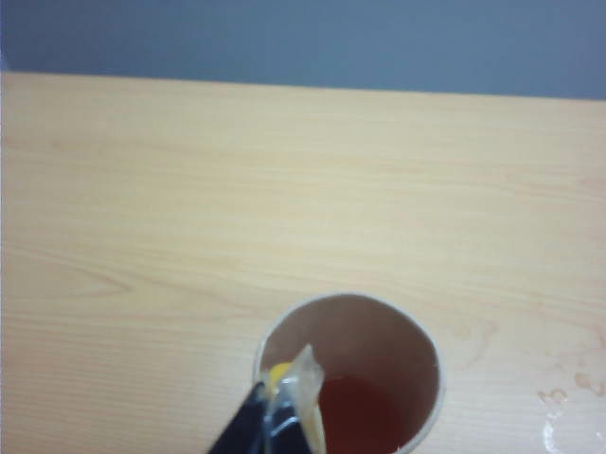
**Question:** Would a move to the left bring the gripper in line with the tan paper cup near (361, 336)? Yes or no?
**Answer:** no

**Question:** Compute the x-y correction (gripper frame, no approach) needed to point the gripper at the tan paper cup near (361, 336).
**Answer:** 1.3 inches to the right, 2.5 inches down

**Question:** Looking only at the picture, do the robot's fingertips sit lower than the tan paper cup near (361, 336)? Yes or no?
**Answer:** yes

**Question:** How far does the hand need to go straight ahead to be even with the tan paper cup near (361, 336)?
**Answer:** 3.5 inches

